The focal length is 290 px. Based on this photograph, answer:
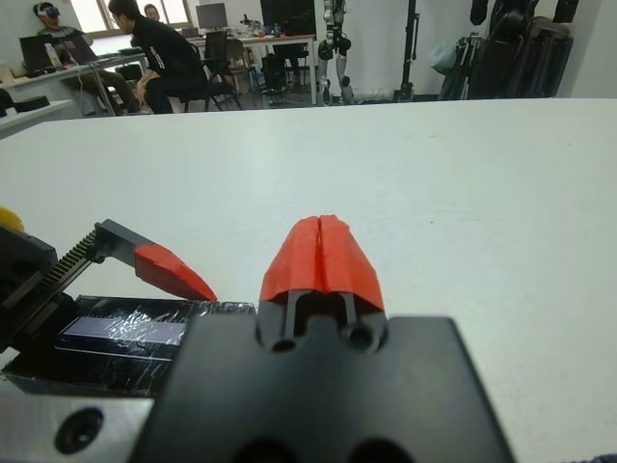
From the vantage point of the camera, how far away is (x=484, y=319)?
0.15 m

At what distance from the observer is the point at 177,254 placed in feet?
0.72

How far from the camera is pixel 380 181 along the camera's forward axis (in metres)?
0.28

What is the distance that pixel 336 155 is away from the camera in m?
0.33

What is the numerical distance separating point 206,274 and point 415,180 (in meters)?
0.20

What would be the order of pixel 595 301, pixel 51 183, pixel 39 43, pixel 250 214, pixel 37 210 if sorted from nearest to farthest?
pixel 595 301 → pixel 250 214 → pixel 37 210 → pixel 51 183 → pixel 39 43

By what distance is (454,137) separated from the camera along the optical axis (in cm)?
34.5

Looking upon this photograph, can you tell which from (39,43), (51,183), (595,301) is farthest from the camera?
(39,43)

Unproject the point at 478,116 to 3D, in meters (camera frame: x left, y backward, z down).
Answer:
(-0.224, -0.399, -0.186)

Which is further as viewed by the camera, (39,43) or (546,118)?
(39,43)

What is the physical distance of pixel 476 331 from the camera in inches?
5.71

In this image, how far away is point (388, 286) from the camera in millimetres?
174

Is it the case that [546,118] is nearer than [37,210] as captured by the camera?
No

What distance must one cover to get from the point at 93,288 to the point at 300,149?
0.840 feet

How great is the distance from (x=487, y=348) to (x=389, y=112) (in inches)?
15.93

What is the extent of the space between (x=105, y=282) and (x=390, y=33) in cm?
294.4

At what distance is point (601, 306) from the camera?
0.15m

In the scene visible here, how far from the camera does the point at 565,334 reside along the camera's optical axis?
139mm

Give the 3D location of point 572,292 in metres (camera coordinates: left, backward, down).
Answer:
(-0.141, -0.157, 0.024)

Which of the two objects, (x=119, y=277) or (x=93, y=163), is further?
(x=93, y=163)

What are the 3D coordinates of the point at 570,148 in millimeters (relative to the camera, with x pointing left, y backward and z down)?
(-265, -297, -107)

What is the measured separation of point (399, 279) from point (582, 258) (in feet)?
0.38
